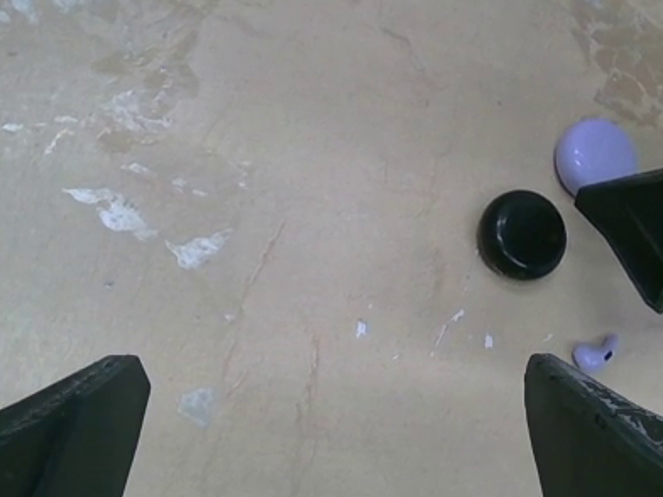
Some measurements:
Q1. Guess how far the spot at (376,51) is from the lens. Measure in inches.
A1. It's about 14.1 inches away.

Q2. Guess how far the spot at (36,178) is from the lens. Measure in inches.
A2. It's about 11.7 inches away.

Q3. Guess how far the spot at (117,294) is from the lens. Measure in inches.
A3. It's about 11.6 inches away.

